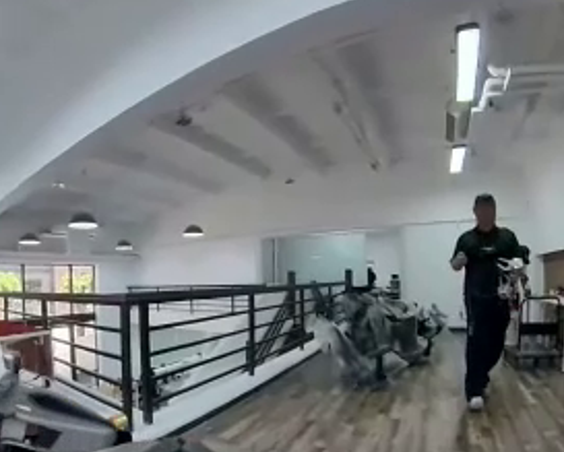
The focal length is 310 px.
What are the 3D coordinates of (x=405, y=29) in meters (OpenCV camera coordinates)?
(1.281, -1.909, 2.965)

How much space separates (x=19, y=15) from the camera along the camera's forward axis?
205.7cm

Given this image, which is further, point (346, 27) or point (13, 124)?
point (13, 124)

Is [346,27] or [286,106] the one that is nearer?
[346,27]

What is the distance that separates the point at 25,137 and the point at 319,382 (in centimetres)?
409.7

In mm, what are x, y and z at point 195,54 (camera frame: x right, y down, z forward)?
(-401, -910, 1535)

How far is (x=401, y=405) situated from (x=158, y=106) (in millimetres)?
2926

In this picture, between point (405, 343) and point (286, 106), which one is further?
point (286, 106)

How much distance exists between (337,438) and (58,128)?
323.7 centimetres

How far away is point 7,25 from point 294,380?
468.9 cm

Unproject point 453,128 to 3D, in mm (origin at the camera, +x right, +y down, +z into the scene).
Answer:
(2073, -1181, 3768)

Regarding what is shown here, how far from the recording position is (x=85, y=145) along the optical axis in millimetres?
2038

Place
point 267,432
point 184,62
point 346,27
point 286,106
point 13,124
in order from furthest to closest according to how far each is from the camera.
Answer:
point 286,106 → point 13,124 → point 267,432 → point 184,62 → point 346,27

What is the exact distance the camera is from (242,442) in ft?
5.664

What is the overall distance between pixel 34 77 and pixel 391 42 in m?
3.797

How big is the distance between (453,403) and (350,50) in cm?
348.6

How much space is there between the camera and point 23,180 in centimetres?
242.7

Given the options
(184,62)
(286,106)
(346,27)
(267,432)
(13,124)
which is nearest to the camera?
(346,27)

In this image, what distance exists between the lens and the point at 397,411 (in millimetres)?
2297

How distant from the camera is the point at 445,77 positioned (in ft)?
12.117

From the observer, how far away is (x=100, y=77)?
6.504 ft

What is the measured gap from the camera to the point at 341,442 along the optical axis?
1.795m

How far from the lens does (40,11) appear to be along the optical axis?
212.1 cm
